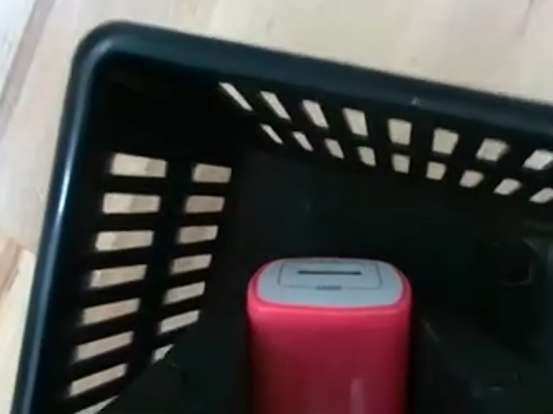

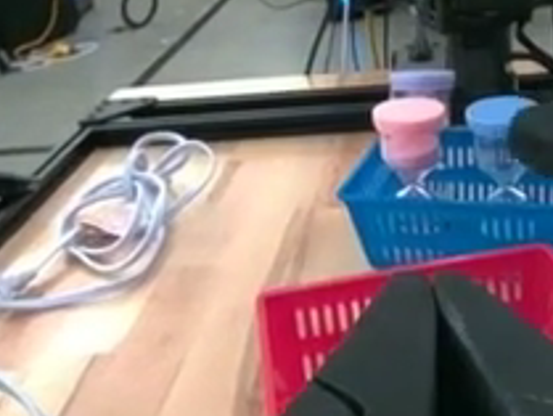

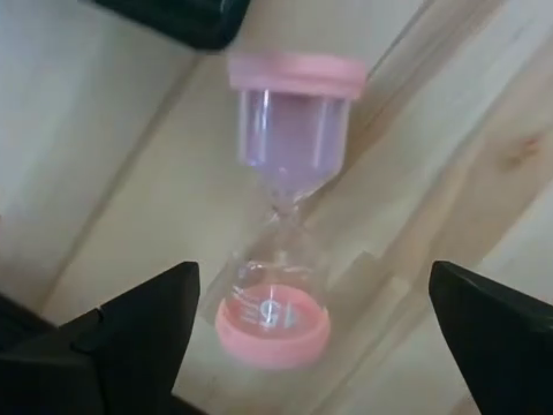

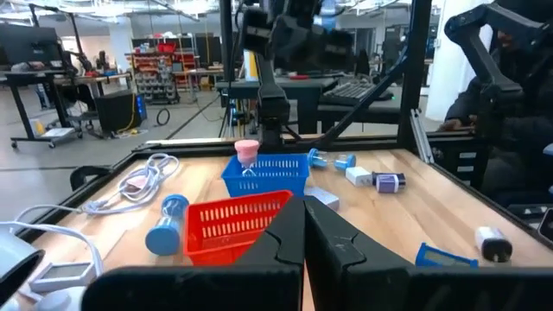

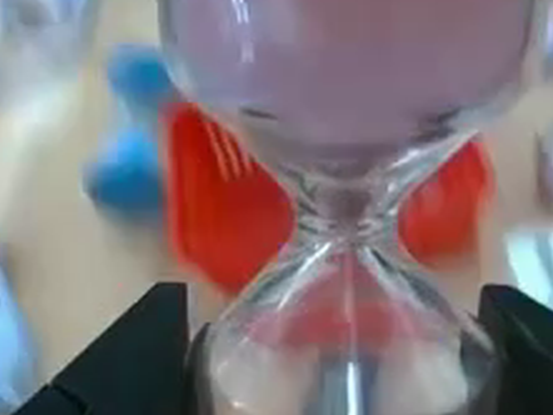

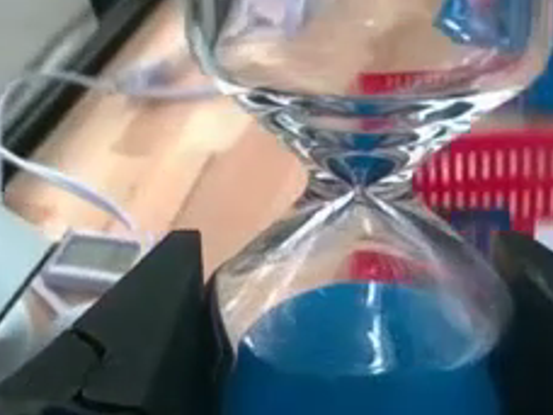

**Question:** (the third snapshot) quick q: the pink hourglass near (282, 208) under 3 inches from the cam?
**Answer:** no

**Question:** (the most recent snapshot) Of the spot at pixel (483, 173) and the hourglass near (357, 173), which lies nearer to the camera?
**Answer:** the hourglass near (357, 173)

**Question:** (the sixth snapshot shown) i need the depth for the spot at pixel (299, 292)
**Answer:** 3.2 inches

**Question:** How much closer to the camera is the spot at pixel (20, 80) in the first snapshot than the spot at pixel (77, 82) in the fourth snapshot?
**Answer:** 136.3 inches

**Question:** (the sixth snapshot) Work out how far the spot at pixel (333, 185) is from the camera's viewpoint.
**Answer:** 3.5 inches

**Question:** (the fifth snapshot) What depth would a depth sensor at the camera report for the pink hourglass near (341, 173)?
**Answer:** 3.0 inches

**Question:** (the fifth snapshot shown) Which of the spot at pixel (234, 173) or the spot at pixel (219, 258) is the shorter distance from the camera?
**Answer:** the spot at pixel (219, 258)

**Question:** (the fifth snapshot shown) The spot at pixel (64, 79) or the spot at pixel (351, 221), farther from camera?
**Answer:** the spot at pixel (64, 79)

